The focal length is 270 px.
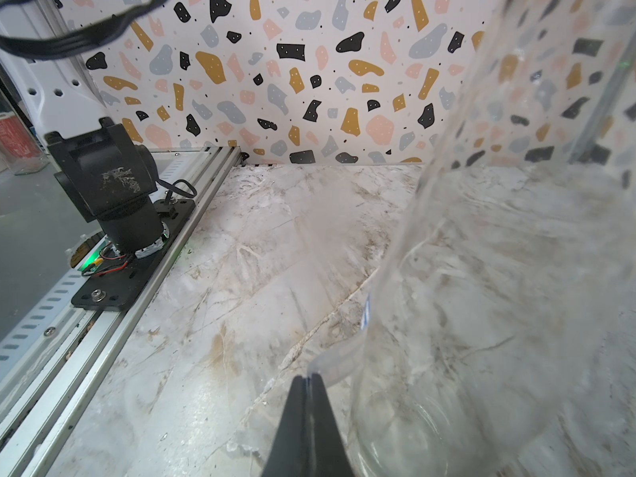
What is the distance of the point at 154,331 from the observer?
0.902 feet

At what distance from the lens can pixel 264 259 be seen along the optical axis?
34.5 centimetres

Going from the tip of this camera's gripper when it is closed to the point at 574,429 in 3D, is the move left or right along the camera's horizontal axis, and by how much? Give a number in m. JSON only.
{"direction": "right", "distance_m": 0.195}

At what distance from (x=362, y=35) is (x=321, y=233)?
34.8 cm

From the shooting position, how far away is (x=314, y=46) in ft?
1.590

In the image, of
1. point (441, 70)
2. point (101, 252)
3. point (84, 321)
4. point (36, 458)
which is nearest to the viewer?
point (36, 458)

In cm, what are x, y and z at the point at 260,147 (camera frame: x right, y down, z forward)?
(-13.2, -19.3, 60.2)

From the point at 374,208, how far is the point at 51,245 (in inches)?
19.04

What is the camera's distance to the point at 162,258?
350 millimetres

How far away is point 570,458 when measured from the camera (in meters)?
0.197

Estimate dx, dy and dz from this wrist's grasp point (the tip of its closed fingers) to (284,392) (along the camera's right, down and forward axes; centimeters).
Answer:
(-2.6, 7.4, 13.5)

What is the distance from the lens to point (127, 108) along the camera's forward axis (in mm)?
567

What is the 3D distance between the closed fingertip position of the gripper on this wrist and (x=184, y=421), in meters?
0.184

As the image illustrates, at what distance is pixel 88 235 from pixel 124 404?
28.0 centimetres

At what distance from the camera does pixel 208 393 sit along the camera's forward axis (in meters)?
0.230

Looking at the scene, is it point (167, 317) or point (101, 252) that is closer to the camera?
point (167, 317)

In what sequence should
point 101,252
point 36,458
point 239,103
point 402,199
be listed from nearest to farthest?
point 36,458
point 101,252
point 402,199
point 239,103

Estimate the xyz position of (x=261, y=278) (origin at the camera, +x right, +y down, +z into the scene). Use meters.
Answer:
(-0.070, 0.045, 0.323)

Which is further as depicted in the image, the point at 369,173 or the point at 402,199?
the point at 369,173

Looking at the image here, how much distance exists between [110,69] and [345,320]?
64.8 centimetres

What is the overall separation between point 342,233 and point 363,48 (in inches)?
13.17

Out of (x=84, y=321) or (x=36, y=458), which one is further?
(x=84, y=321)

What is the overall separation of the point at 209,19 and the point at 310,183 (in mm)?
327

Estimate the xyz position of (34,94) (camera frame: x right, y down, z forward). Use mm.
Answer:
(-262, -124, 234)

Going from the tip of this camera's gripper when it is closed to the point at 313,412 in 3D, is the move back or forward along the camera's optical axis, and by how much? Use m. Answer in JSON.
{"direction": "back", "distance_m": 0.020}

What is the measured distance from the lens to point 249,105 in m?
0.549

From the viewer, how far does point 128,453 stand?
20.1cm
